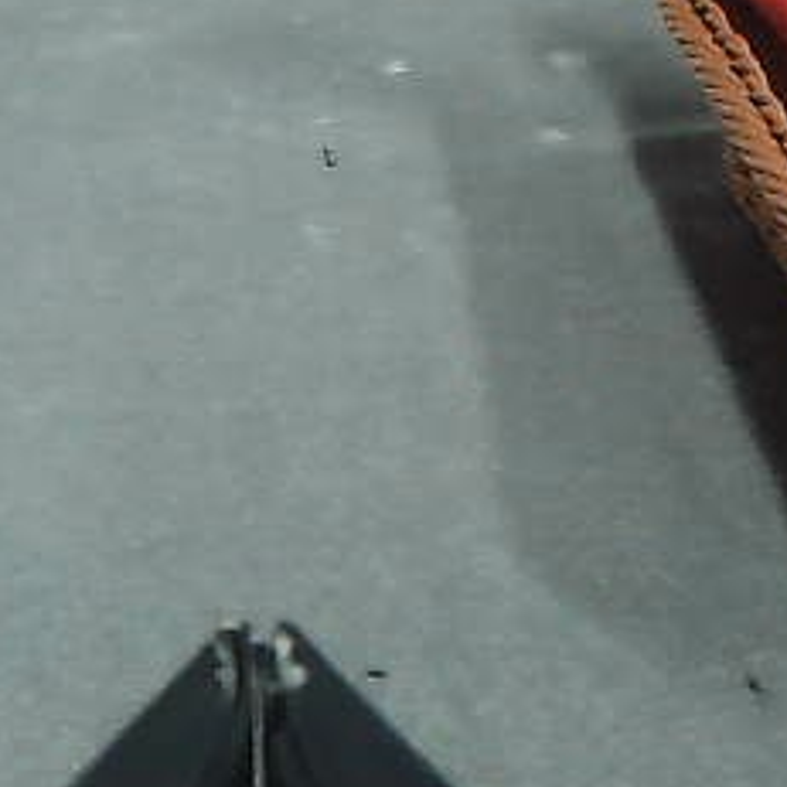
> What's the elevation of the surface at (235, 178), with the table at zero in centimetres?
It's 0.0 centimetres up.
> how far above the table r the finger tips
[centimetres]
I'd estimate 11.9 centimetres.
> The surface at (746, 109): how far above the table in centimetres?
It's 6.2 centimetres up.
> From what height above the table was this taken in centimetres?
It's 21.2 centimetres up.
